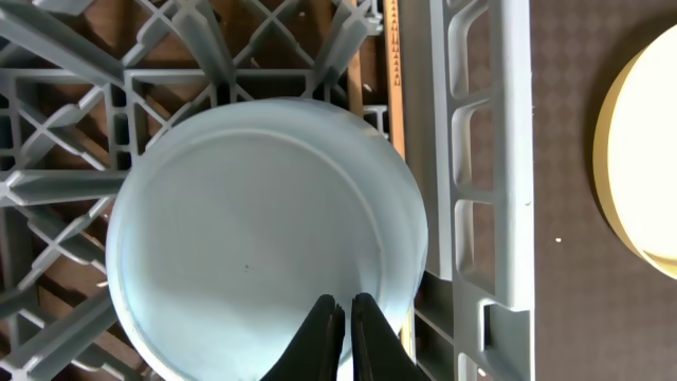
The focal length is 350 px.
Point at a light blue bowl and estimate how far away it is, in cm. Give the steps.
Pixel: (264, 243)
Endpoints: (110, 286), (415, 183)
Size in pixels = sqrt((415 - 110)**2 + (286 - 183)**2) = 322 px
Real size ~ 10.3 cm
Depth = focal length * real size / size in pixels = 350 * 10.3 / 322 = 11.2 cm
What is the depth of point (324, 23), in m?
0.188
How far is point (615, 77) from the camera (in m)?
0.240
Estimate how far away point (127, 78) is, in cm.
16.4
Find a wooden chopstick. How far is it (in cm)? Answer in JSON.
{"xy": [394, 73], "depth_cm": 18.9}
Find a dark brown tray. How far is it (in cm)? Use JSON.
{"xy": [560, 106], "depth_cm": 23.3}
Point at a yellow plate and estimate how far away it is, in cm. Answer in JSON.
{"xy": [645, 159], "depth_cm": 24.4}
